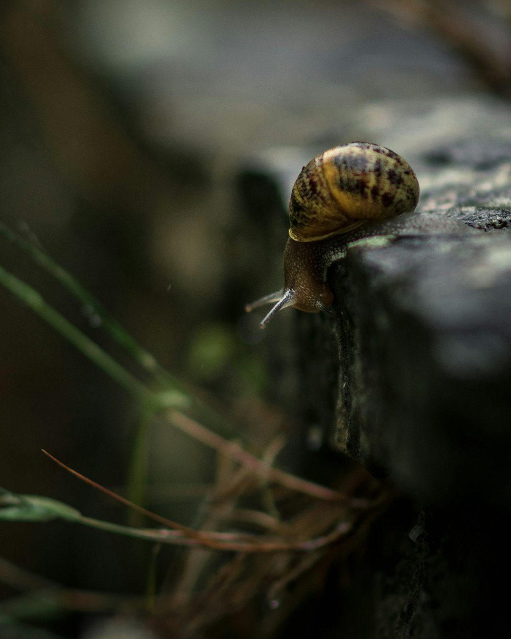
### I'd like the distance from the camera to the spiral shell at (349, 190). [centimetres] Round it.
about 16 cm

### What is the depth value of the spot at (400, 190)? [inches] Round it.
about 6 in

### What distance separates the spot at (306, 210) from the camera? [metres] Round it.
about 0.17 m

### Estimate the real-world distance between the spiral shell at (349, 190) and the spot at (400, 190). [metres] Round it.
about 0.01 m

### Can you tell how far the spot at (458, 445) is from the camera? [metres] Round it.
about 0.11 m

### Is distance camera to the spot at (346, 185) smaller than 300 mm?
yes

